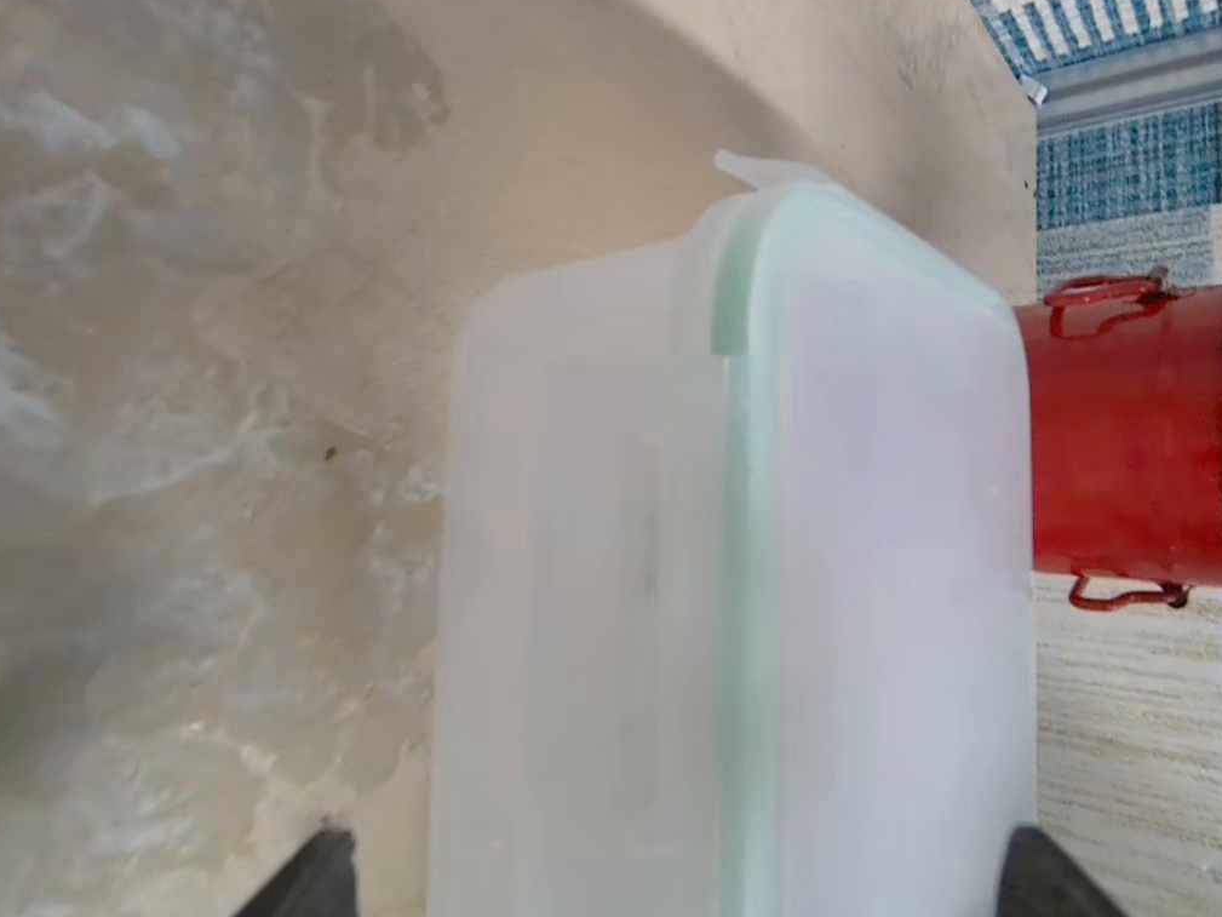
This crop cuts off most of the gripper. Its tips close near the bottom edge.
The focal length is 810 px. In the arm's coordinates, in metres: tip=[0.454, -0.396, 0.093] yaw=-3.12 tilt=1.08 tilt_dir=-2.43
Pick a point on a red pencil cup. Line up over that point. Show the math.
Red pencil cup: pixel (1129, 339)
Going straight down, the gripper lands at: (684, 861)
Offset right in the image ≈ 0.195 m
Offset up in the image ≈ 0.085 m
Image right, in the arm's axes = (cos(yaw), sin(yaw)) = (cos(-3.12), sin(-3.12)) = (-1.000, -0.022)
Image up, in the arm's axes = (-sin(yaw), cos(yaw)) = (0.022, -1.000)
Move = offset right × image right + offset up × image up = 0.195 × (-1.000, -0.022) + 0.085 × (0.022, -1.000) = (-0.193, -0.089) m
Target = tip + move = (0.454, -0.396) + (-0.193, -0.089) = (0.261, -0.485) m
Length of the move = √((-0.193)² + (-0.089)²) = 0.213 m
Lined up to begin with (within 0.02 m)? 0.213 ≥ 0.02, so no
